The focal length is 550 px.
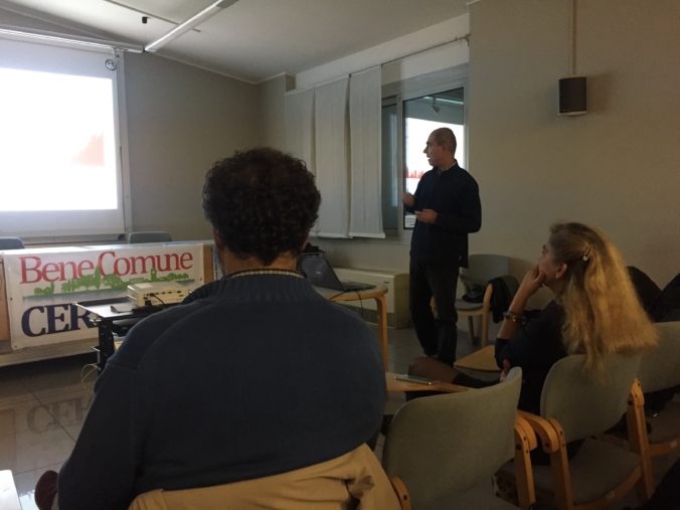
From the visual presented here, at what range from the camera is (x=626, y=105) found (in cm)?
345

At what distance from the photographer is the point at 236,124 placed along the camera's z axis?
688 centimetres

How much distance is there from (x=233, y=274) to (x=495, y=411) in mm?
634

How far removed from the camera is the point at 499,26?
412 centimetres

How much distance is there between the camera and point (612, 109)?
11.5ft

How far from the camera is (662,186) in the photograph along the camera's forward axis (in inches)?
131

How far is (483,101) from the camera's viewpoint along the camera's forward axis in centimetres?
429

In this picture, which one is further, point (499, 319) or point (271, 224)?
point (499, 319)

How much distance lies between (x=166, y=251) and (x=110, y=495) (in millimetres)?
3286

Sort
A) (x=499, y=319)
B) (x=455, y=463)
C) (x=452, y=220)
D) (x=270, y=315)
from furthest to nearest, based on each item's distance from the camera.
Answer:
(x=499, y=319) → (x=452, y=220) → (x=455, y=463) → (x=270, y=315)

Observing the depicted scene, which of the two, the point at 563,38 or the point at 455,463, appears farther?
the point at 563,38

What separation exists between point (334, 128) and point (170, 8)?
1897 millimetres

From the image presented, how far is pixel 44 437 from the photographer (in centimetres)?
271

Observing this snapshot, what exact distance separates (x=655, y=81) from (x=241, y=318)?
11.2 ft

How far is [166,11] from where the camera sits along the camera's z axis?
199 inches

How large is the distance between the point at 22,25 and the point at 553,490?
20.0 feet

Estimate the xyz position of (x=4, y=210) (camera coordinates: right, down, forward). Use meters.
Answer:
(-3.17, -0.42, 5.21)

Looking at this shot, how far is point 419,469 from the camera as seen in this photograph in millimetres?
1129

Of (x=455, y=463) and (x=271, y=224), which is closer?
(x=271, y=224)

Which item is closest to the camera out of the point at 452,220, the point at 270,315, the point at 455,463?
the point at 270,315

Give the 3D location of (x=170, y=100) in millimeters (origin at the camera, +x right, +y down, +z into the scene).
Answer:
(-1945, -1778, 6320)

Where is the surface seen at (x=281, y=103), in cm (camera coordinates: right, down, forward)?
(-71, -183, 664)

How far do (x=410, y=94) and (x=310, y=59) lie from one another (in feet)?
4.77
